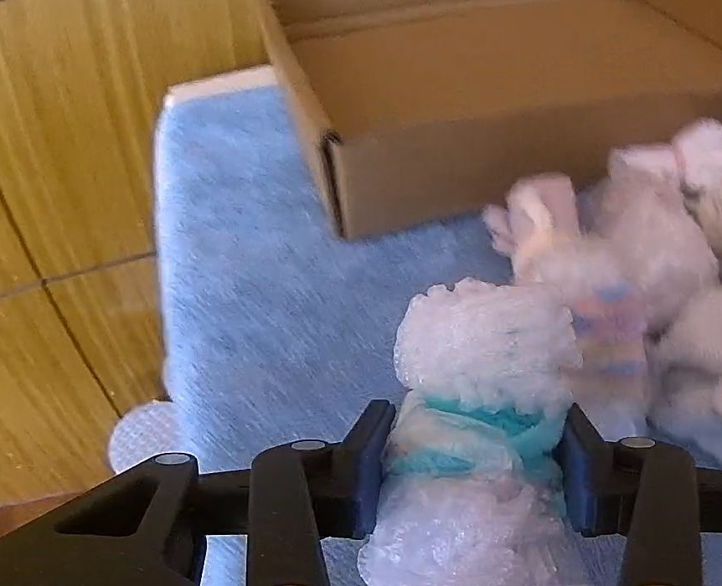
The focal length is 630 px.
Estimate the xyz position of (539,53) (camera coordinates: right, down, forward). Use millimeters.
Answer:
(108, -151, 361)

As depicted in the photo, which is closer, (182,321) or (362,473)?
(362,473)

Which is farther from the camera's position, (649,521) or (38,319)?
(38,319)

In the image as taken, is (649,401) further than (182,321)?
No

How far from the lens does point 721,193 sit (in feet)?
0.693

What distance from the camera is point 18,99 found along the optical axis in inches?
14.35

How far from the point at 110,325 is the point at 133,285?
0.156 ft

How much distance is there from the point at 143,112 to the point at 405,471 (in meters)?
0.370

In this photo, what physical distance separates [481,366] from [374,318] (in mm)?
104

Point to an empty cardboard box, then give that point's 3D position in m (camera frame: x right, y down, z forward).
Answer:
(528,59), at (0.100, -0.145, 0.357)

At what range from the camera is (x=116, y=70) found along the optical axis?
381mm

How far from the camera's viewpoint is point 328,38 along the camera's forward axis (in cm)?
39.2

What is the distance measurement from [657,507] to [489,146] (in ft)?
0.590

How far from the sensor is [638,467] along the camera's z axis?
0.095 meters

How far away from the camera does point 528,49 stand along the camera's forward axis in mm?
366

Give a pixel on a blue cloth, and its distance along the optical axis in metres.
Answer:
[245,242], 0.258 metres

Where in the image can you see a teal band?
(524, 434)

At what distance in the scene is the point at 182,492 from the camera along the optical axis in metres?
0.088

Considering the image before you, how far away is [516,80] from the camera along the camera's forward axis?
1.113 feet

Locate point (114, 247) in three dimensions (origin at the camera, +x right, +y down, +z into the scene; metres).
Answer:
(-0.197, -0.034, 0.469)
